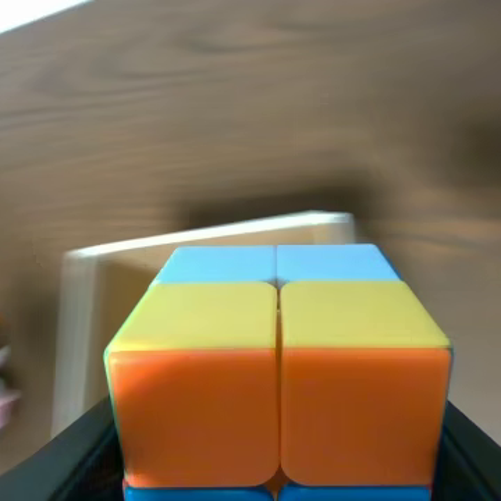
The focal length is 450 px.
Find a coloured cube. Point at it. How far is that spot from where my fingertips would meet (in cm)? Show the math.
Where the fingertips would meet: pixel (273, 414), depth ≈ 9.5 cm
Coloured cube: pixel (189, 354), depth ≈ 6.6 cm
Forward = object depth - fingertip depth = 6.6 - 9.5 = -2.9 cm
Right of the fingertips ≈ -1.2 cm
Down from the fingertips ≈ -1.9 cm
Distance = sqrt(forward^2 + right^2 + down^2) = sqrt((-2.9)^2 + (-1.2)^2 + (-1.9)^2) = 3.7 cm
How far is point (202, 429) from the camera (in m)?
0.070
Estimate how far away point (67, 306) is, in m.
0.444
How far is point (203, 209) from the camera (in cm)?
41.1
